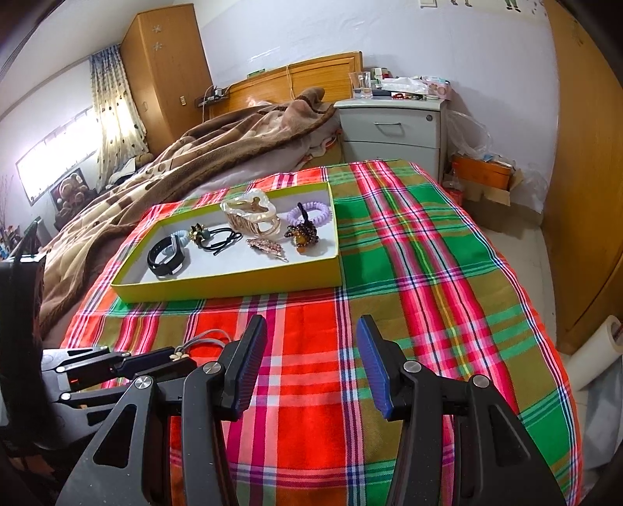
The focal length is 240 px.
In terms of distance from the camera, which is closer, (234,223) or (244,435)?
(244,435)

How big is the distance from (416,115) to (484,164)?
0.417m

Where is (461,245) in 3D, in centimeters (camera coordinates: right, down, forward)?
(15.6, -1.7, 20.9)

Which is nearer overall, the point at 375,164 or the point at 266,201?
the point at 266,201

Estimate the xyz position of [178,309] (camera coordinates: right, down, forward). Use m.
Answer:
(-0.137, 0.050, 0.219)

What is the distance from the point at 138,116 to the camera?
1679 millimetres

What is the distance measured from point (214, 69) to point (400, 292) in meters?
2.387

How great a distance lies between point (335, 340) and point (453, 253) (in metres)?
0.143

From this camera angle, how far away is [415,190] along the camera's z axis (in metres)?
0.297

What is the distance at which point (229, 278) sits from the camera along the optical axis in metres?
0.198

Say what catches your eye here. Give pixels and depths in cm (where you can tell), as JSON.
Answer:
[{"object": "paper roll", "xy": [595, 350]}, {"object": "plaid-covered table", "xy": [409, 272], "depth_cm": 20.0}, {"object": "brown blanket", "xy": [218, 143]}, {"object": "grey nightstand", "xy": [391, 127], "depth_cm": 72.7}, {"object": "wooden wardrobe", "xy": [584, 155]}]

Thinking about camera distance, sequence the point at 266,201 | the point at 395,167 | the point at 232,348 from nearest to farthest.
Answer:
the point at 232,348 → the point at 266,201 → the point at 395,167

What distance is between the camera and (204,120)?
172.3cm

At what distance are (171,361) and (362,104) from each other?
2.975ft

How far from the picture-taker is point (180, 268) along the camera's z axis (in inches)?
10.58

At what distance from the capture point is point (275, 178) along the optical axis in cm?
40.7

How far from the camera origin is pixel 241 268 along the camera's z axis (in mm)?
246

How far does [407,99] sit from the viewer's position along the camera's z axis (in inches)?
26.75
